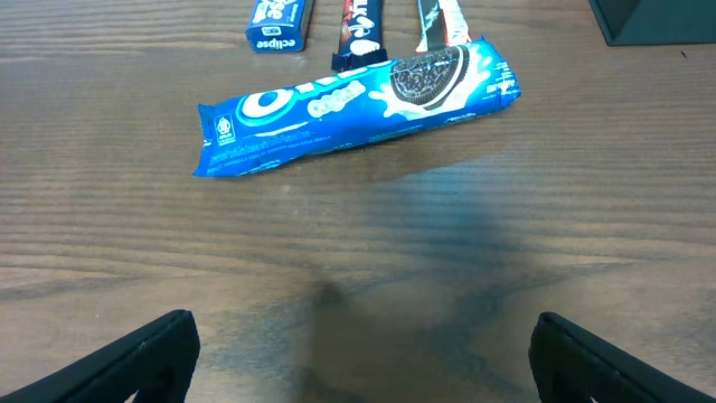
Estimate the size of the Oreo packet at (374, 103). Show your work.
Actual size ≈ 17.0 cm
Edge pixels: (204, 144), (511, 72)
Apparent size = √((511 − 204)² + (144 − 72)²) = 315 px
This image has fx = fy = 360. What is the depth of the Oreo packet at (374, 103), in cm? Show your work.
Distance = focal length × actual size ÷ apparent size = 360 × 17.0 ÷ 315 = 19.4 cm
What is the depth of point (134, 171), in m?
0.229
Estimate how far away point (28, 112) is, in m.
0.261
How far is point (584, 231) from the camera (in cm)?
18.9
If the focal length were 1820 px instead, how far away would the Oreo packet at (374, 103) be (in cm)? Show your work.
Distance = focal length × actual size ÷ apparent size = 1820 × 17.0 ÷ 315 = 98.2 cm
